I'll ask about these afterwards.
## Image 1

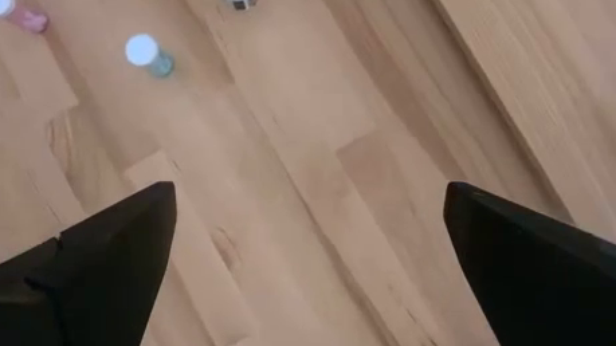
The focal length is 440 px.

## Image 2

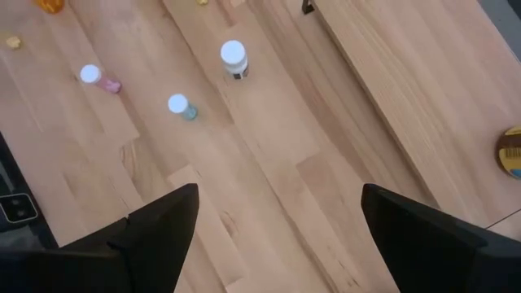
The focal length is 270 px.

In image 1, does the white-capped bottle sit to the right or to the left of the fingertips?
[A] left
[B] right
[A]
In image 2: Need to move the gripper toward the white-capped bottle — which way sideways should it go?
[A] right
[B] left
[B]
